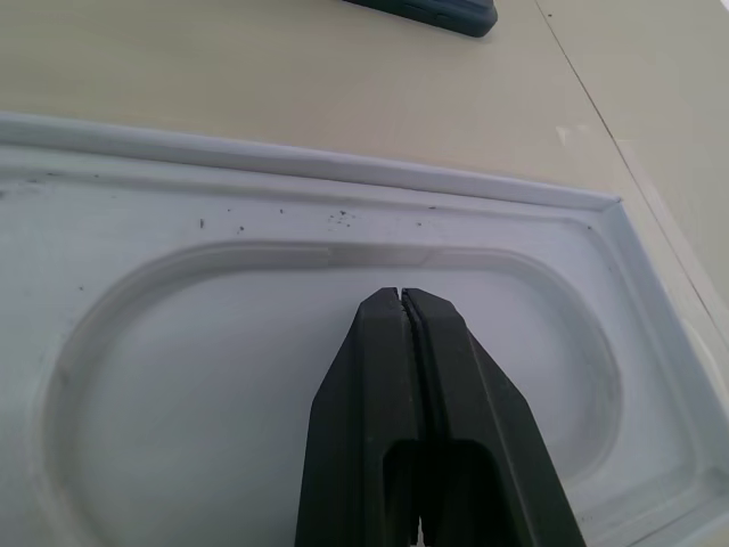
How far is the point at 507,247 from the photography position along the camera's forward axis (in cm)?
12.7

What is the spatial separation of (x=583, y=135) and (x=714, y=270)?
0.276ft

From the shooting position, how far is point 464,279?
0.387ft

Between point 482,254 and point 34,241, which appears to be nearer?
point 34,241

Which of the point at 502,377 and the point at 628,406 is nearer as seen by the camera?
the point at 502,377

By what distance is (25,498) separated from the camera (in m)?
0.066

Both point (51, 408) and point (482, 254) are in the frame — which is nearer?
point (51, 408)

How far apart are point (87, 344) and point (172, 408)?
18 mm

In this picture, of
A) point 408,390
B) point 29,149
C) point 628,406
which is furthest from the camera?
point 628,406

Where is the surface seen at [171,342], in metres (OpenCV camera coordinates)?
(-0.035, 0.013, 0.084)

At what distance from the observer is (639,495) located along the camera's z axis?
109mm

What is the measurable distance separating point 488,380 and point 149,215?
0.230 ft

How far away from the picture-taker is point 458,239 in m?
0.119

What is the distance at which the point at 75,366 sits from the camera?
0.075m

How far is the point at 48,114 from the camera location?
9.1 centimetres

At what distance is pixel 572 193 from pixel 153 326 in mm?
132

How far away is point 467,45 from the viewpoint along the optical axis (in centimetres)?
18.3

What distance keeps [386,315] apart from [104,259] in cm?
5.3

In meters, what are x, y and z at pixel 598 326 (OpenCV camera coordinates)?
(0.070, 0.016, 0.130)

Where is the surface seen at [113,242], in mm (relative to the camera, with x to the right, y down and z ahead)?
(-46, -6, 84)

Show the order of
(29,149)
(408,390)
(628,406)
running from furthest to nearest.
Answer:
(628,406) > (29,149) > (408,390)

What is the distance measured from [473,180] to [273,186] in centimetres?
6.0

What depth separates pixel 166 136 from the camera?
92mm
